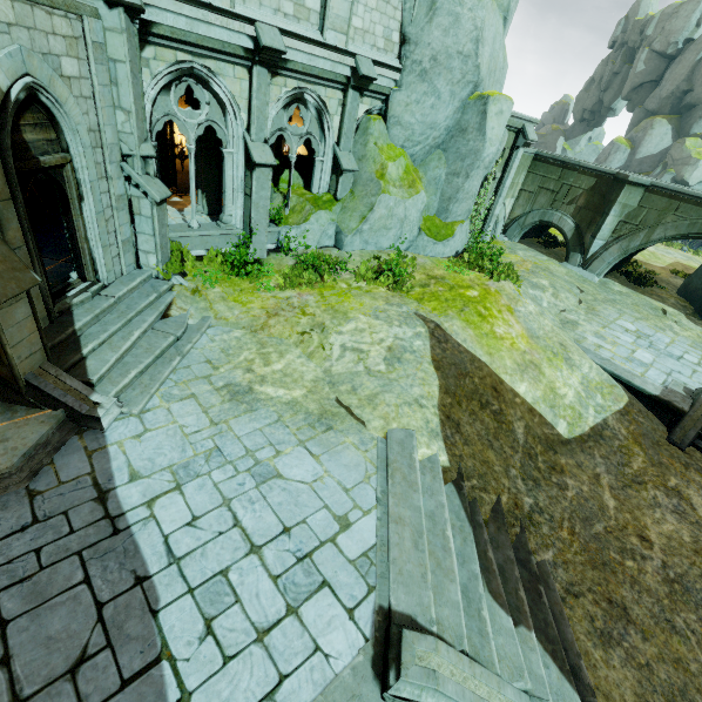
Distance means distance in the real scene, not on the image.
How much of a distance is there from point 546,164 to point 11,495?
82.2 ft

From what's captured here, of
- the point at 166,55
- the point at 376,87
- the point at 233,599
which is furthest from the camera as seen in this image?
the point at 376,87

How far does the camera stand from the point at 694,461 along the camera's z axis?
10.3m

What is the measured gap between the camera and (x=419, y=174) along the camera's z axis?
45.6 ft

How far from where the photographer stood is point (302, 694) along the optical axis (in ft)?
13.6

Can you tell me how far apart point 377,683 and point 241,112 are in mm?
12128

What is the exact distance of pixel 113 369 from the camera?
7.38m

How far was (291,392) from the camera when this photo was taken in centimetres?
817

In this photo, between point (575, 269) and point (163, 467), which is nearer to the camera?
point (163, 467)

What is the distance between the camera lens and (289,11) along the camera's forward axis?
9.47 meters

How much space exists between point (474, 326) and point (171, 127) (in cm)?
1299

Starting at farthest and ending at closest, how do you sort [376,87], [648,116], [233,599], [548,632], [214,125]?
[648,116] → [376,87] → [214,125] → [548,632] → [233,599]

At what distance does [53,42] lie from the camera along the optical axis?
6.29 meters

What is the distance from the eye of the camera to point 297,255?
1251cm

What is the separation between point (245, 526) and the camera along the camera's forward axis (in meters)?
5.57

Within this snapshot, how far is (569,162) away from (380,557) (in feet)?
72.5

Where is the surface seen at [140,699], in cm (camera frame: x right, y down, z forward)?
(-219, 362, 386)

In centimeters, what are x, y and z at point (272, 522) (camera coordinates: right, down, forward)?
(-119, 262, 569)

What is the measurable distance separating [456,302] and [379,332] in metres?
3.20

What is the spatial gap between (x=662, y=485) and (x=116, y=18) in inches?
616

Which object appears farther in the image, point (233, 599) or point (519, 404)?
point (519, 404)

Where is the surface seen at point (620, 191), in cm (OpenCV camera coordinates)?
(1301, -768, 1826)

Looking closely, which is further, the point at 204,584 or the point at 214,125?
the point at 214,125
